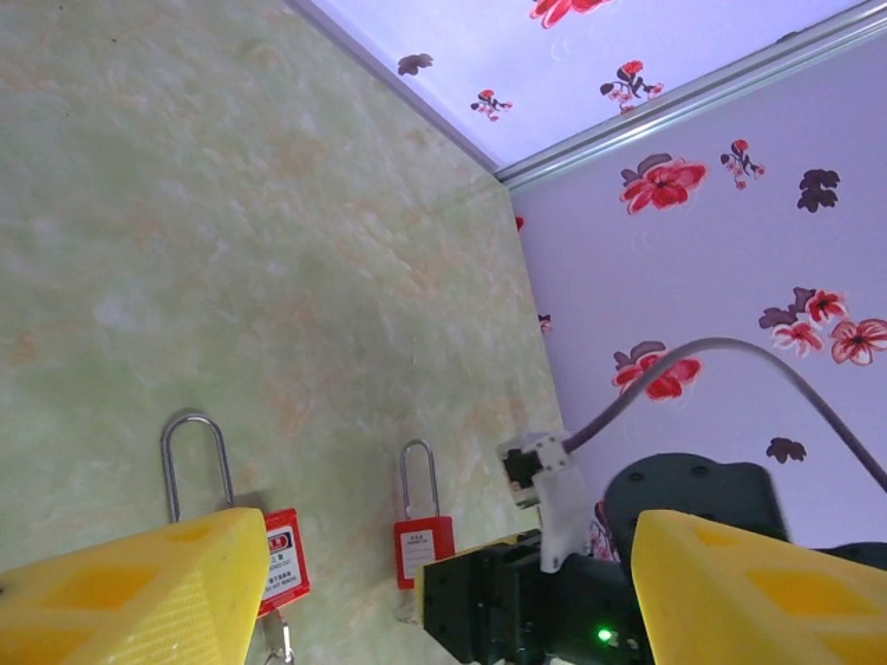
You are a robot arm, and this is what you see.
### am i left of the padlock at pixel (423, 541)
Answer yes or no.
No

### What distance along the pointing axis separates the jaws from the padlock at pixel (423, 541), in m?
0.196 m

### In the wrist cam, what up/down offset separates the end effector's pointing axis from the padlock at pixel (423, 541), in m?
Down by 0.246 m

